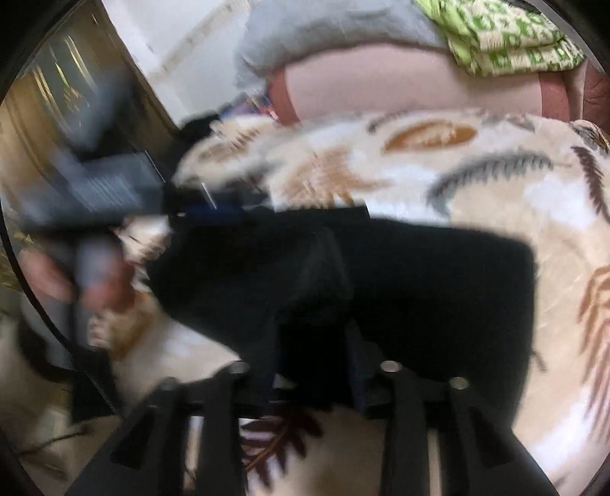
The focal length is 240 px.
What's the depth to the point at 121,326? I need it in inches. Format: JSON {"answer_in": 10.5}
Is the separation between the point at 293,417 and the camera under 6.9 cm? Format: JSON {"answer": false}
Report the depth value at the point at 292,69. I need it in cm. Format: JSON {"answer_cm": 46.4}
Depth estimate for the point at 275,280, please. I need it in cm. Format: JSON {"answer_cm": 19.0}
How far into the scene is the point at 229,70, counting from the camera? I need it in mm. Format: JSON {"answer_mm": 732}
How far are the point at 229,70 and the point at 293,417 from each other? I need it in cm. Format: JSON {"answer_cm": 117.9}
